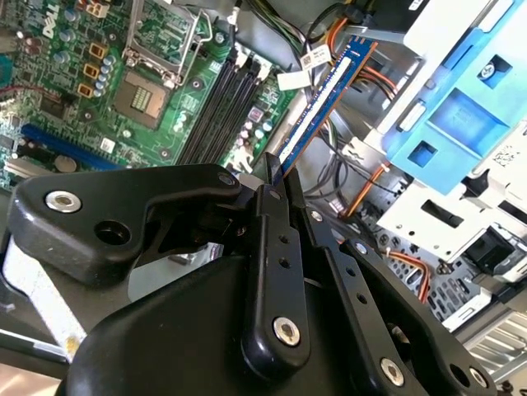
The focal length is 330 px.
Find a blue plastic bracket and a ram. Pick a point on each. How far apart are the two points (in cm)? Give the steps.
Blue plastic bracket: pixel (461, 108), depth: about 15.3 cm
Ram: pixel (325, 99), depth: about 14.1 cm
Offset across the image: about 6.7 cm
Depth offset = 15.3 - 14.1 = 1.2 cm
Total distance = sqrt(offset across the image^2 + depth offset^2) = sqrt(6.7^2 + 1.2^2) = 6.8 cm
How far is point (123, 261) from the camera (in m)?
0.067
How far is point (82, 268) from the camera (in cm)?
6.5
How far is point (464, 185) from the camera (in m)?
0.176
